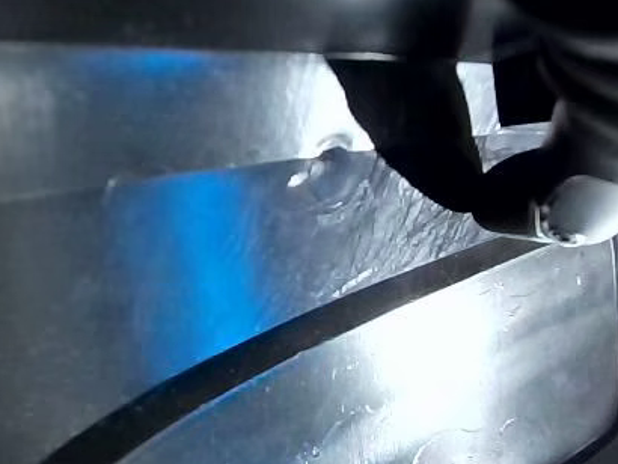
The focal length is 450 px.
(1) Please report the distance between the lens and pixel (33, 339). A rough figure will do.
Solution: around 0.08 m
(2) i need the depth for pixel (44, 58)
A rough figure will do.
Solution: around 0.07 m
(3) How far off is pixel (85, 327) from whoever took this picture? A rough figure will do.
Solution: around 0.08 m
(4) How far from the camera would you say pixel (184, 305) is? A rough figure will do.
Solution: around 0.09 m
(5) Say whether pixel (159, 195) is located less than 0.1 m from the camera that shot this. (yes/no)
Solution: yes
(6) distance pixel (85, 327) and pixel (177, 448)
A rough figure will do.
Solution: around 0.03 m
